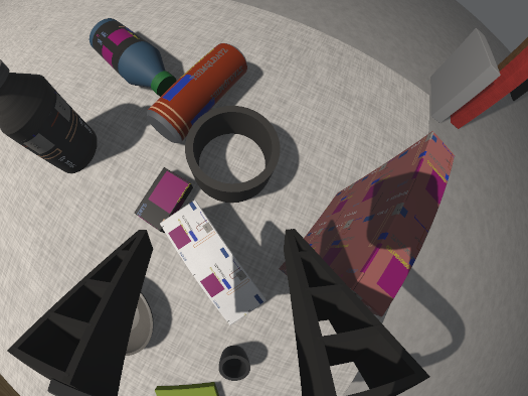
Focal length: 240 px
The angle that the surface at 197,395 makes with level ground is 0°.
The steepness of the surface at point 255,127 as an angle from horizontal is 90°.
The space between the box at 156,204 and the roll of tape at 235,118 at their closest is 6 millimetres.
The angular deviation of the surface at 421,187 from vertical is 90°.
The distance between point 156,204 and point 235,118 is 122 millimetres.
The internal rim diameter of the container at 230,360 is 23 millimetres.
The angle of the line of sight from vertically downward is 15°.
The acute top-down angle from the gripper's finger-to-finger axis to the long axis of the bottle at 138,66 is 45°.
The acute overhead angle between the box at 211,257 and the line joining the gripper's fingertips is 56°.
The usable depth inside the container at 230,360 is 26 millimetres.
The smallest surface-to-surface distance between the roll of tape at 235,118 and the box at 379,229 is 69 millimetres.
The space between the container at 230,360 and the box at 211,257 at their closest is 36 millimetres.
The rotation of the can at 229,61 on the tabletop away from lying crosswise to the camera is 56°.
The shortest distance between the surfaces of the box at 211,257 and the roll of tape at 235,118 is 16 millimetres.
